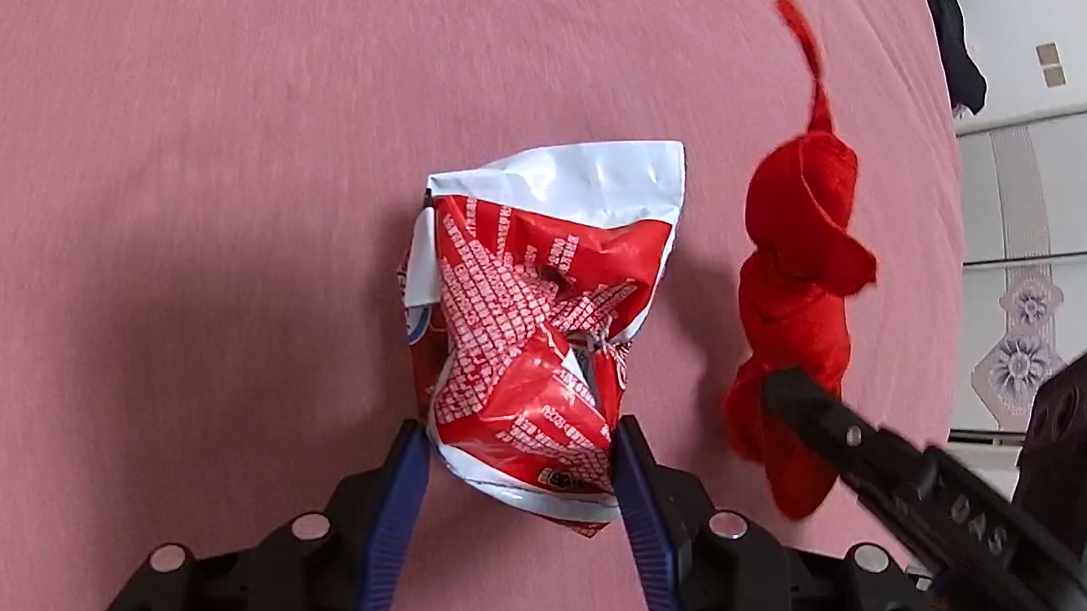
Q: Is the crumpled red-and-white snack wrapper wider than 0.022 m across?
A: yes
Q: Which direction, right or left, would a robot push the crumpled red-and-white snack wrapper to get it to the knotted red cloth located at (803, 250)?
A: right
